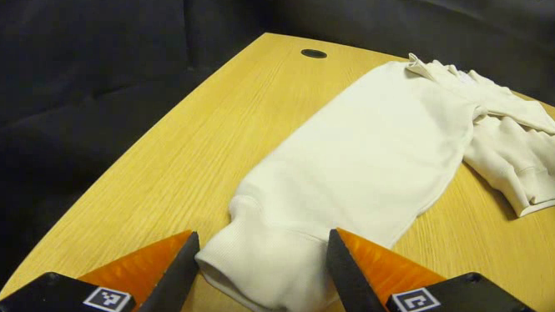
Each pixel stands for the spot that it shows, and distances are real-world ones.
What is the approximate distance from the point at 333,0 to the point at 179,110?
511 mm

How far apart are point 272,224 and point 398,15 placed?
633 mm

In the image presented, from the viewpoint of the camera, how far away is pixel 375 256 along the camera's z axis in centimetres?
11.2

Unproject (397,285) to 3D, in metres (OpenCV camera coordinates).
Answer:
(0.047, 0.060, 0.087)

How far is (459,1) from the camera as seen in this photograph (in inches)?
17.19

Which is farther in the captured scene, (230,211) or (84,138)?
(84,138)

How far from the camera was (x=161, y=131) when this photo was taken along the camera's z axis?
232 mm

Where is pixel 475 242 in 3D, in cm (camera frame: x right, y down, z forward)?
(15.1, 8.1, 15.5)

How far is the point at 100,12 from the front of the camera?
410mm

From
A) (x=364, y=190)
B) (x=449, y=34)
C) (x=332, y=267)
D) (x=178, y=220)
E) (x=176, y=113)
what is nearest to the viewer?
(x=332, y=267)

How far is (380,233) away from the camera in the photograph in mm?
159

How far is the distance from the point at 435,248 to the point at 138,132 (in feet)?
2.38

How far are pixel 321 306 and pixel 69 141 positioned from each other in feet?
2.23

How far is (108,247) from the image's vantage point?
13.1cm

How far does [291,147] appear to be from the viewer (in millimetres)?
208

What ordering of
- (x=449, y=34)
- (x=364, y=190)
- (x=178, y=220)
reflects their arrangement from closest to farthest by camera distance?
(x=178, y=220) → (x=364, y=190) → (x=449, y=34)

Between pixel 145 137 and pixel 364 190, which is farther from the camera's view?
pixel 145 137

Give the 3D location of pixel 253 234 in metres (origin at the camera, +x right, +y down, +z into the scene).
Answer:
(-0.013, 0.050, 0.142)

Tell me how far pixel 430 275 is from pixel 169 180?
0.577ft

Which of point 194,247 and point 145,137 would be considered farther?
point 145,137

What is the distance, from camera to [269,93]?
314mm

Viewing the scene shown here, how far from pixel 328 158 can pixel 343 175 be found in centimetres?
2.1

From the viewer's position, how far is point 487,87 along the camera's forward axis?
1.499 feet
